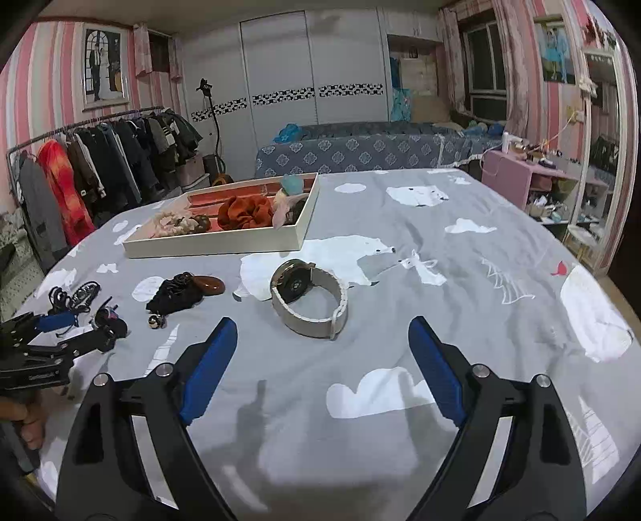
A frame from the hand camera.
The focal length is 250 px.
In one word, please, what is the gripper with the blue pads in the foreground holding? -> Nothing
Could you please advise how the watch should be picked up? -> Gently, by its strap
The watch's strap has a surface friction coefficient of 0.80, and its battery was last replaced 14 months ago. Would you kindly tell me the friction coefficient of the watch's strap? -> 0.80
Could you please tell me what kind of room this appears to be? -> A bedroom
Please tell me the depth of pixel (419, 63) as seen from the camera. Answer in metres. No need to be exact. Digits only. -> 2.66
